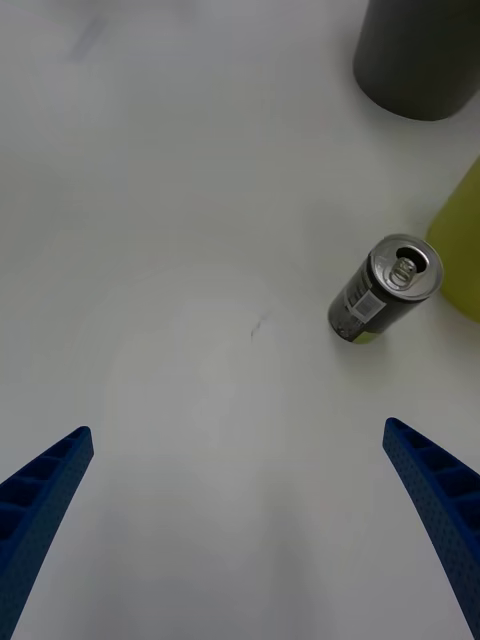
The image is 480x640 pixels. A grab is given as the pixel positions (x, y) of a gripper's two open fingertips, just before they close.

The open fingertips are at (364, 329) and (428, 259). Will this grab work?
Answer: Yes

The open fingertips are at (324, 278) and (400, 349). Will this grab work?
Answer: No

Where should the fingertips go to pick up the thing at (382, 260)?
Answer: [[354, 249], [423, 319]]

